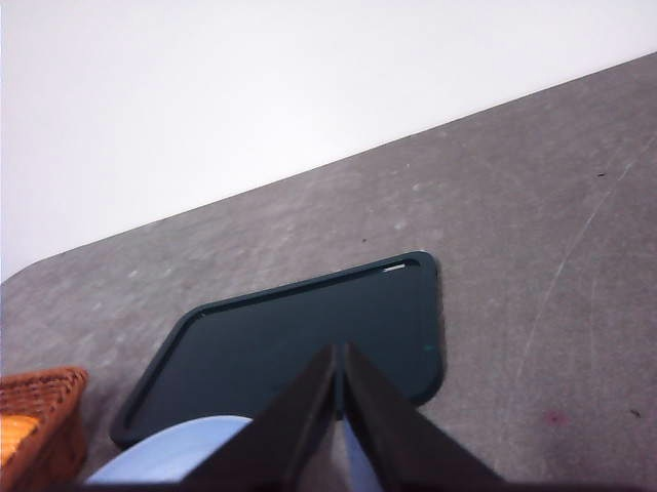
direct distance the spot at (17, 131)–the spot at (189, 191) (centimeters)	31.0
direct distance the spot at (583, 251)–the spot at (110, 66) (centimeters)	71.5
direct distance the spot at (493, 299)–the spot at (66, 145) (centimeters)	77.8
the spot at (595, 78) depth beyond the spot at (583, 251) (centimeters)	27.4
estimated depth of the spot at (110, 66) (centimeters)	72.5
the spot at (189, 191) range from camera (centimeters)	81.8
camera range gap the spot at (66, 145) over the spot at (493, 299) (centimeters)	47.2
depth of the spot at (17, 131) (centimeters)	80.6
